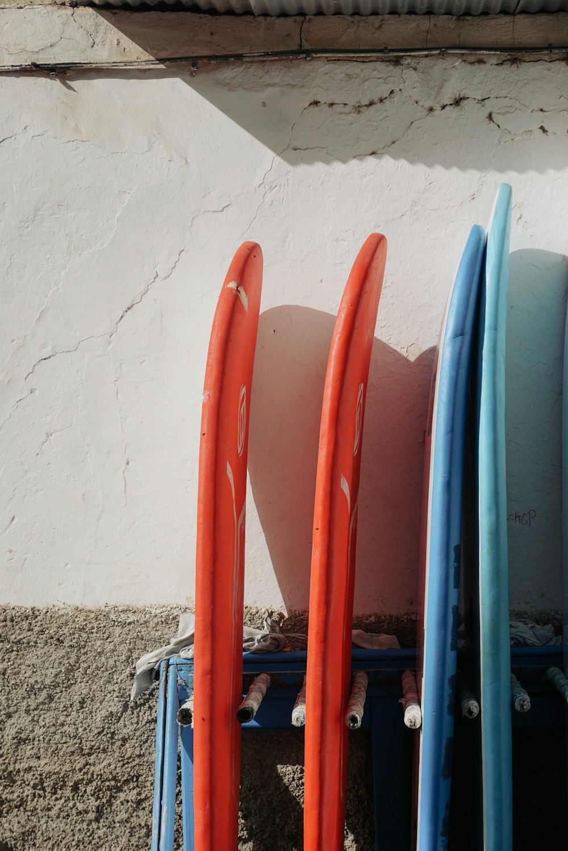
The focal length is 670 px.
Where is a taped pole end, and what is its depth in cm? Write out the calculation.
Pixel: (410, 701)
Edge pixels: (407, 670), (414, 729)
Apparent size = sqrt((414 - 407)**2 + (729 - 670)**2) = 59 px
True size ~ 15.0 cm
Distance from the camera = focal length * true size / apparent size = 670 * 15.0 / 59 = 170.3 cm
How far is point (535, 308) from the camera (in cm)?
213.3
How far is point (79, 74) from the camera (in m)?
2.278
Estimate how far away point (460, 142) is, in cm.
219.9
